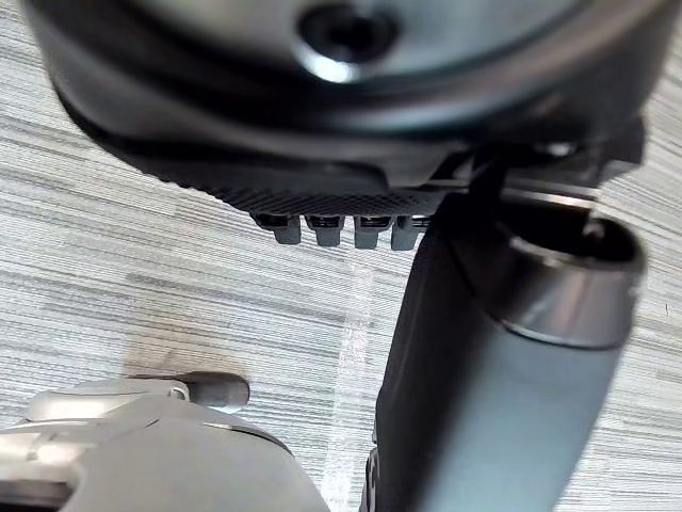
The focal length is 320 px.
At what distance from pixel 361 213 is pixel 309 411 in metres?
0.549

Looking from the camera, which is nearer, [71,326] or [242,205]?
[242,205]

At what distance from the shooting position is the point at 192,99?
44 mm

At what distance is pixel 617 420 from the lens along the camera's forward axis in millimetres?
762

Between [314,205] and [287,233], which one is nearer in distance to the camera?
[314,205]

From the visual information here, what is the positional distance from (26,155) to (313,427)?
0.628 m

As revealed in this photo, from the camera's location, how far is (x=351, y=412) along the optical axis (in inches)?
23.03

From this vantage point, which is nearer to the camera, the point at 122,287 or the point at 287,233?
the point at 287,233

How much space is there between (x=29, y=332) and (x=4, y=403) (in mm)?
108

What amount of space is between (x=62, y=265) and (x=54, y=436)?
1.376 feet

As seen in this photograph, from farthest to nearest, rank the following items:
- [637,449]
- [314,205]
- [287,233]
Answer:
1. [637,449]
2. [287,233]
3. [314,205]

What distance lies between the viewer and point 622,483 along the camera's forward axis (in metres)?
0.747

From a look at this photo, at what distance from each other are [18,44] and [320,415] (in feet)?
2.590

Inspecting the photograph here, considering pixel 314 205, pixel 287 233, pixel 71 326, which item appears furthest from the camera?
pixel 71 326

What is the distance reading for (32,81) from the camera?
482mm

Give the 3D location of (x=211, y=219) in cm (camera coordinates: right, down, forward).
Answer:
(-24.2, -9.2, 53.5)

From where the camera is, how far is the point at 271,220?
0.412 ft

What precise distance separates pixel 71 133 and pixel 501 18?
67.8 centimetres

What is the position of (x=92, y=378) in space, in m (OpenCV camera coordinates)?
(-0.397, 0.157, 0.477)

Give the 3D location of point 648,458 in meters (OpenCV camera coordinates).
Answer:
(0.741, 0.464, 0.784)

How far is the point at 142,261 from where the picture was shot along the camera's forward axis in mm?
500

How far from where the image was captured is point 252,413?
0.535m

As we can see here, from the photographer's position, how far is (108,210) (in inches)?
19.45
